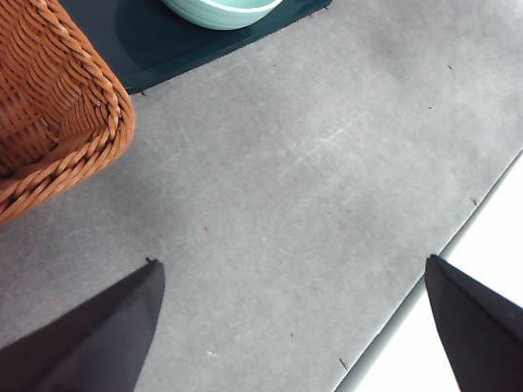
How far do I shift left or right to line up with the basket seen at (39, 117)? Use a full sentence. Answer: The left-right offset of the basket seen at (39, 117) with respect to the end effector is 16.3 centimetres left.
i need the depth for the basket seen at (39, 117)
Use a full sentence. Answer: Seen from the camera, the basket seen at (39, 117) lies at a depth of 27.6 centimetres.
